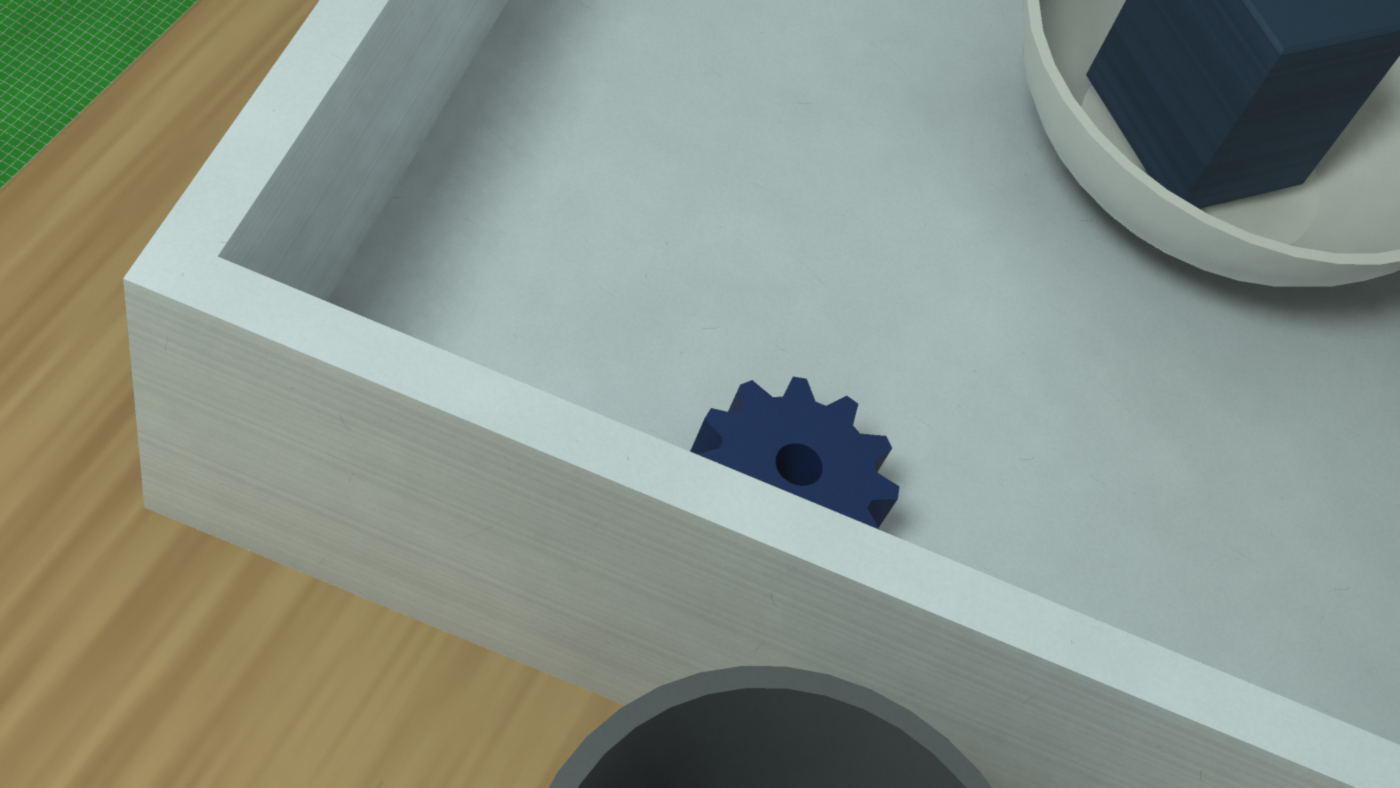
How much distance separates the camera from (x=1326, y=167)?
0.441 m

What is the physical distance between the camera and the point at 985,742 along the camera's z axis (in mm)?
292

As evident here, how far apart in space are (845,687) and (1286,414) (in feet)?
0.732

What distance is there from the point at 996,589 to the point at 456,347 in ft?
0.454

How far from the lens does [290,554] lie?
32.1 cm

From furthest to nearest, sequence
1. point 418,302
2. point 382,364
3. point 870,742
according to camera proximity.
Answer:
point 418,302 > point 382,364 > point 870,742

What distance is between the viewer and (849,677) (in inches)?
11.38

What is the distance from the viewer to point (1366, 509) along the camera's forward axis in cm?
39.0

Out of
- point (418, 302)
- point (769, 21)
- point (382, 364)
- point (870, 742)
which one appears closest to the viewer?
point (870, 742)

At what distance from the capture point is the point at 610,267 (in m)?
0.378

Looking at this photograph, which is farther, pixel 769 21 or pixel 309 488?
pixel 769 21

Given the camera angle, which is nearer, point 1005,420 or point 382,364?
point 382,364

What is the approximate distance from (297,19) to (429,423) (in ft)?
0.557

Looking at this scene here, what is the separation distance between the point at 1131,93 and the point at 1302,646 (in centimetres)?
14.4

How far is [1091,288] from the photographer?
1.337 feet

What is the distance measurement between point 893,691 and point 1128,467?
0.117m

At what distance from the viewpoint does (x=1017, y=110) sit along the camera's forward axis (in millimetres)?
435

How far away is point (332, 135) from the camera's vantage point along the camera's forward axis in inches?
12.11

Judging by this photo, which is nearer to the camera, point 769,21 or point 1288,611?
point 1288,611

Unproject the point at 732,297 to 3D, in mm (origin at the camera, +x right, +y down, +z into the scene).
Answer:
(7, -22, 381)

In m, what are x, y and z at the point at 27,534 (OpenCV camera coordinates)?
(-0.126, 0.026, 0.317)

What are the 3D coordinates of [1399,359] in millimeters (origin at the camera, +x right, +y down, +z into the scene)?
(173, -9, 418)

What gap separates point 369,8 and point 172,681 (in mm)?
127
